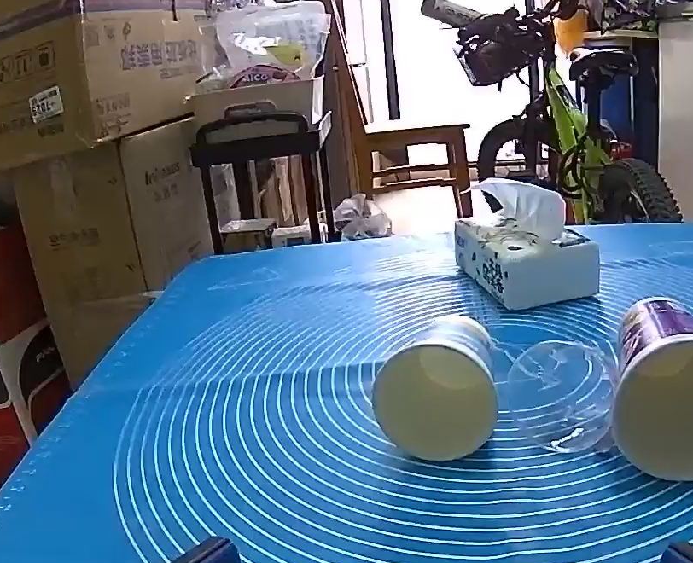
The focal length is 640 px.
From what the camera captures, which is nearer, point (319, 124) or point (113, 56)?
point (113, 56)

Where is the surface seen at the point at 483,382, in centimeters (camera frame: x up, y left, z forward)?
(-5.3, -7.3, 33.1)

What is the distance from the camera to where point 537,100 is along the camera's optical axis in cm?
159.0

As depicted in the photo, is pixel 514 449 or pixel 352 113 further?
pixel 352 113

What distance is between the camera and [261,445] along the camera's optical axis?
0.39m

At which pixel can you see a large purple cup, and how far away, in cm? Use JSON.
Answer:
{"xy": [684, 395], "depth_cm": 28.3}

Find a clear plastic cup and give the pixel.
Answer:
[560, 391]

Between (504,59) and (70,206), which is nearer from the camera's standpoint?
(70,206)

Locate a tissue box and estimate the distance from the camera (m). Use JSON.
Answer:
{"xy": [530, 263], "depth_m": 0.516}

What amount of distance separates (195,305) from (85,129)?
1.251ft

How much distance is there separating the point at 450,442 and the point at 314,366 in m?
0.17

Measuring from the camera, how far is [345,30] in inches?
90.10

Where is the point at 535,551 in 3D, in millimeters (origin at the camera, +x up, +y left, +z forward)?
(-125, -87, 268)

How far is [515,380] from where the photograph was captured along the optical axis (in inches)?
16.47

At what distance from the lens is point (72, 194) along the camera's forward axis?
0.96 meters

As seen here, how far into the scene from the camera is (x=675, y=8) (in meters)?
1.64

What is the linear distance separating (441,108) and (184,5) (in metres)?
2.27

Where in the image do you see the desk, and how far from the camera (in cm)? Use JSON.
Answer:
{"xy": [317, 484], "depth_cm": 34.5}

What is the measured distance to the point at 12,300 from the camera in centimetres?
104.2

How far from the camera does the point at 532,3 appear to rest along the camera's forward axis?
295.3 centimetres

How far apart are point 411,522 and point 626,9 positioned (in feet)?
6.78
